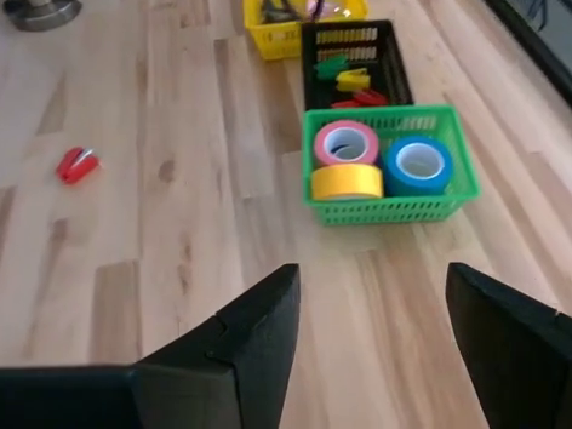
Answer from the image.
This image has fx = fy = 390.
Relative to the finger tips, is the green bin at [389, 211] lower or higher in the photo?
higher
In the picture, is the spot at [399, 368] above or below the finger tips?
below
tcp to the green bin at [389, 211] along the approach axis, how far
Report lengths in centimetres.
23.9
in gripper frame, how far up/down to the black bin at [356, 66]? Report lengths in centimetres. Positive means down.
-5.5
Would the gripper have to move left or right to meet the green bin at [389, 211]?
right
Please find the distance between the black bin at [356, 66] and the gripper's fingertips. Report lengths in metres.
0.444
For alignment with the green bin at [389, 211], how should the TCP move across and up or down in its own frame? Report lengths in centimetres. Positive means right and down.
[3.3, 6.9]
